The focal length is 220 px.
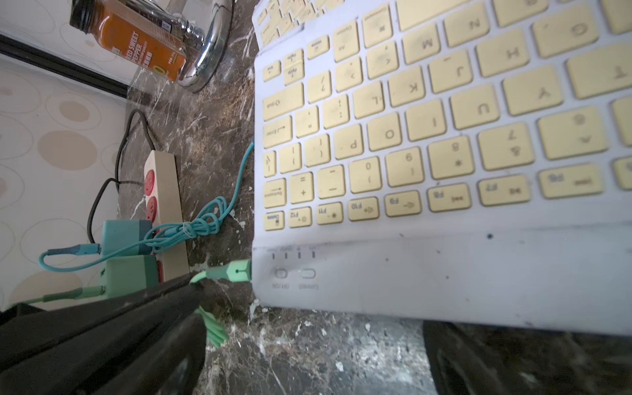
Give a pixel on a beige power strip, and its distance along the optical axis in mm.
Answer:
[167, 178], 325 mm

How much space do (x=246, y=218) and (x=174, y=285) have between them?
0.091m

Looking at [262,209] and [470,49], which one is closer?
[470,49]

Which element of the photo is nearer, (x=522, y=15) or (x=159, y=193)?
(x=522, y=15)

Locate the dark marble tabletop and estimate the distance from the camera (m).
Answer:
[307, 358], 0.155 m

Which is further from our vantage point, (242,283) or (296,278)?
(242,283)

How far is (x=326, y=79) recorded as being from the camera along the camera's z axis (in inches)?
4.66

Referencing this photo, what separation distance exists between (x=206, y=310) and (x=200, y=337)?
0.186 meters

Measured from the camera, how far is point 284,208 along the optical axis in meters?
0.118

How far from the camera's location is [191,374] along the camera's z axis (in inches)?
3.29

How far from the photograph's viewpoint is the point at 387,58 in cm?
10.3

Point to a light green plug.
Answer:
[236, 271]

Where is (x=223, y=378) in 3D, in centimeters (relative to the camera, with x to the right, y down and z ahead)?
(-8.7, 16.4, 21.2)

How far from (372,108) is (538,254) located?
3.07 inches

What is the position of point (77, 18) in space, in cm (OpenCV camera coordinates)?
(-25.2, -17.6, 23.4)

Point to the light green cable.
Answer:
(213, 329)

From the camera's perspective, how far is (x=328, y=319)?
0.148 meters

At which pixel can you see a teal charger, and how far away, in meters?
(127, 236), 0.259 meters

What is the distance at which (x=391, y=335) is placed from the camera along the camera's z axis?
0.122 metres

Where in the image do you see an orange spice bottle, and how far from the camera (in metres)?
(136, 44), 0.265 metres

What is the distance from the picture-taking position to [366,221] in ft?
0.316

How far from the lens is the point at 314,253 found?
0.105 m

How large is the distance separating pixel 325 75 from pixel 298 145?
0.038m
